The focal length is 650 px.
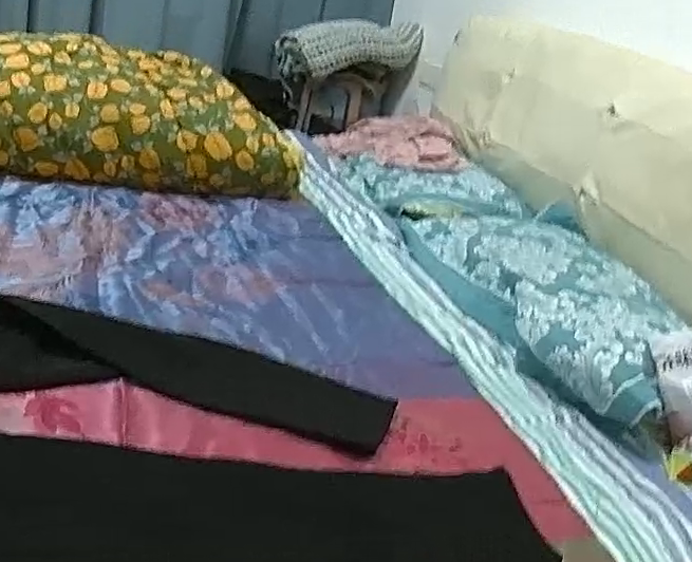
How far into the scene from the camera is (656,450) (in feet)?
2.545

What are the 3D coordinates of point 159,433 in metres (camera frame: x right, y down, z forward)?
(-0.162, 0.132, 0.543)

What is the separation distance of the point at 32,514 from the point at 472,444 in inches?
17.66

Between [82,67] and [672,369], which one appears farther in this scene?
[82,67]

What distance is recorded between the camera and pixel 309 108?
260.3 centimetres

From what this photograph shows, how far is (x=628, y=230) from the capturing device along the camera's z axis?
1192mm

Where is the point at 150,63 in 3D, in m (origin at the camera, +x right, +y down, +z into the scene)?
(-0.379, -0.475, 1.299)

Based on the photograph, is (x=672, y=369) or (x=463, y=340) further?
(x=463, y=340)

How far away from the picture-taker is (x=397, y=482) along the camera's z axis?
55.6cm

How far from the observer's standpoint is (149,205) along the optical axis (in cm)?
114.9

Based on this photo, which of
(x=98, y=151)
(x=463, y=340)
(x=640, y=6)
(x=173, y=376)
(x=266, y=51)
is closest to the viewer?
(x=173, y=376)

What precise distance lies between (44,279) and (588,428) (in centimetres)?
71.8

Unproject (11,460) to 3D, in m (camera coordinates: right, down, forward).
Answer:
(-0.250, 0.130, 0.432)

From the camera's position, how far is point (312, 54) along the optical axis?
2.399 meters

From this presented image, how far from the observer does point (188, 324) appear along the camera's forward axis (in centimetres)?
77.0

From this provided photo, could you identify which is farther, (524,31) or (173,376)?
(524,31)

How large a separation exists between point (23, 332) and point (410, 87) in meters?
2.194

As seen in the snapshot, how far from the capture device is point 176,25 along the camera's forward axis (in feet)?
7.749

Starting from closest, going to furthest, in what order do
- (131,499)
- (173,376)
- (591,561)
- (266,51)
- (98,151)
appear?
(131,499), (591,561), (173,376), (98,151), (266,51)

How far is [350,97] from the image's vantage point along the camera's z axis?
2561 mm

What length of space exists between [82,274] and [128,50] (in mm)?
728

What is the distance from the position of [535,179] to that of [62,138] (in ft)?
3.303

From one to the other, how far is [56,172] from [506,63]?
1.159 meters
